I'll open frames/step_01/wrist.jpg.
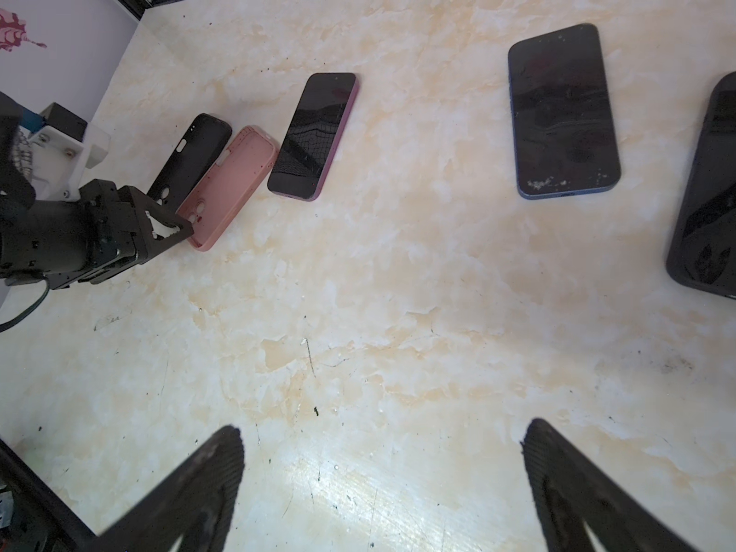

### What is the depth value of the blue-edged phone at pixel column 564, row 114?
roughly 25.3 centimeters

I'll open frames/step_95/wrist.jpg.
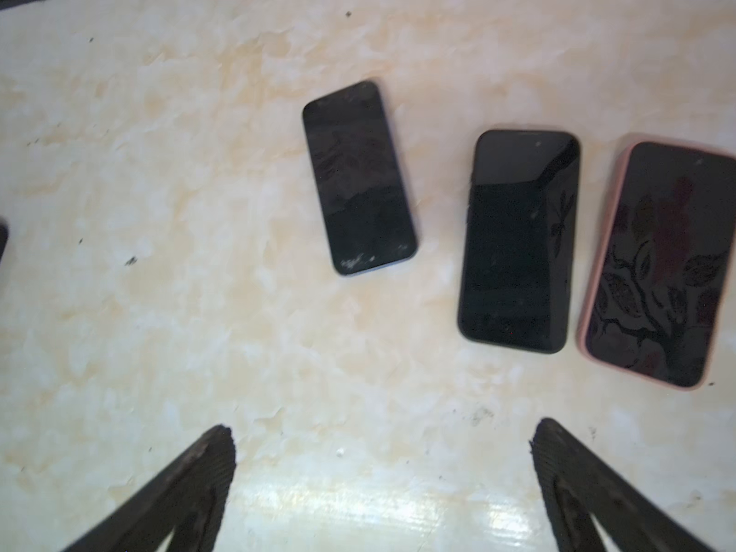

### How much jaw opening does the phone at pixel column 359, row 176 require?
roughly 7.0 centimeters

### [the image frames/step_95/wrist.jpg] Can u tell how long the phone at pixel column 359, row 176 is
roughly 14.6 centimeters

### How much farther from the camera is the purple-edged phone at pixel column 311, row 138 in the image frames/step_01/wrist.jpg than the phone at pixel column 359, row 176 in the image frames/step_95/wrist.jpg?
9.4 centimeters

